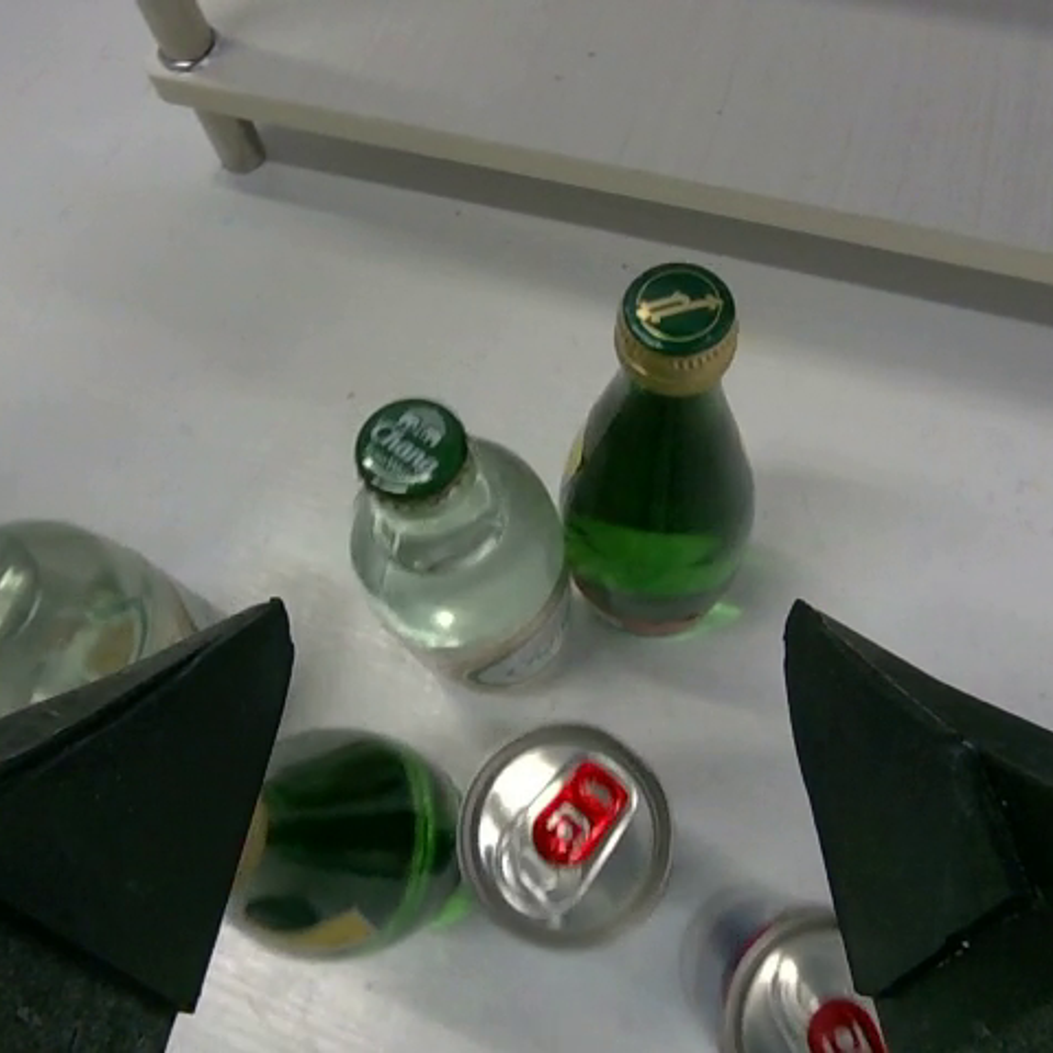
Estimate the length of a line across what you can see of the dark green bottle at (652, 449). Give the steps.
True size ≈ 4.9 cm
Opposite edges: (575, 449), (742, 449)
Size in the image = 742 − 575 = 167 px
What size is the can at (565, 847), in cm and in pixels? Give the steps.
True size ≈ 5.0 cm
Opposite edges: (565, 725), (565, 946)
Size in the image = 946 − 725 = 221 px
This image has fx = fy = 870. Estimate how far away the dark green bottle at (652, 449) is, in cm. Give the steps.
Distance = focal length × true size ÷ size in the image = 870 × 4.9 ÷ 167 = 25.5 cm
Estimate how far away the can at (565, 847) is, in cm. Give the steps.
Distance = focal length × true size ÷ size in the image = 870 × 5.0 ÷ 221 = 19.7 cm
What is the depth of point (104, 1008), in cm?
9.2
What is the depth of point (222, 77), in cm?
39.2
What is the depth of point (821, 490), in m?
0.373
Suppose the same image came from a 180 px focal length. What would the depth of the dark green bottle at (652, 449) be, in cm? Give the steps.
Distance = focal length × true size ÷ size in the image = 180 × 4.9 ÷ 167 = 5.3 cm
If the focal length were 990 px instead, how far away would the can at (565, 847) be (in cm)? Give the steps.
Distance = focal length × true size ÷ size in the image = 990 × 5.0 ÷ 221 = 22.4 cm
